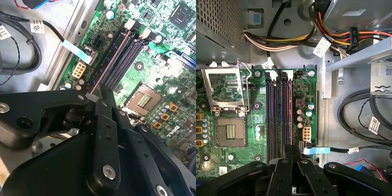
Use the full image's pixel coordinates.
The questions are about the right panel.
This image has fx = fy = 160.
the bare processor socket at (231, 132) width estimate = 40 mm.
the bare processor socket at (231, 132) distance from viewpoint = 224 mm.
